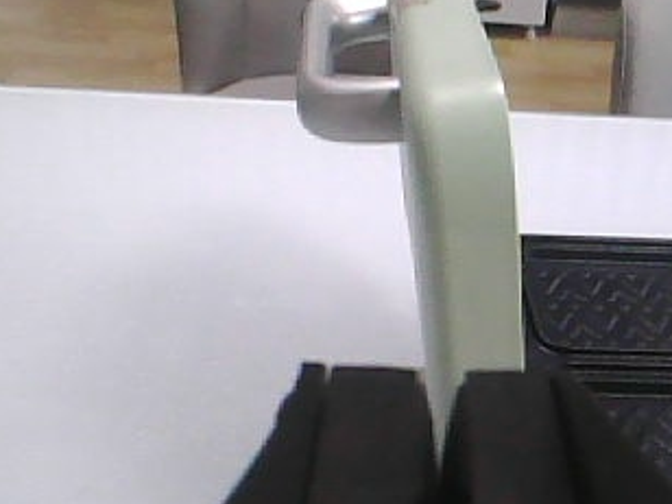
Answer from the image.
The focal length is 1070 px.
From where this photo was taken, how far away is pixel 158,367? 0.598 m
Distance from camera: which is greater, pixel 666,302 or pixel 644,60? Pixel 644,60
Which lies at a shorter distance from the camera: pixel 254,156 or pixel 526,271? Pixel 526,271
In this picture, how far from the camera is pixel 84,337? 0.620 m
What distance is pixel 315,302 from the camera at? 0.659 m
